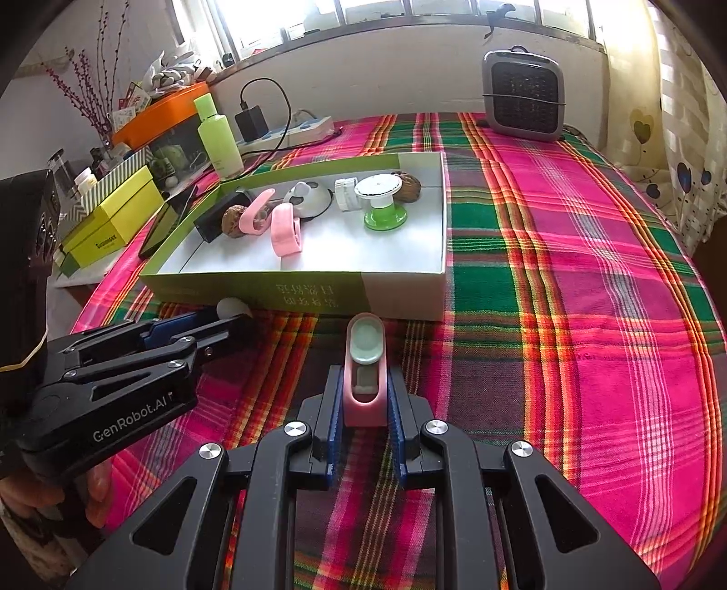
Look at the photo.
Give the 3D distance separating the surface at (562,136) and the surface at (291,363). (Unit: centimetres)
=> 49.2
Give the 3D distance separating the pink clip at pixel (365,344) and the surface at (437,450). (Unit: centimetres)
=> 5.7
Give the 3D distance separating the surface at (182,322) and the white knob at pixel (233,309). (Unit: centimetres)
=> 3.6
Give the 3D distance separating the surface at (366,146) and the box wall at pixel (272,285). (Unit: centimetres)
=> 28.7
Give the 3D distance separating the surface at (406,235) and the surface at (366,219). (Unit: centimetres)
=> 3.7
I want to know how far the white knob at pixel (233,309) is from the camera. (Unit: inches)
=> 6.0
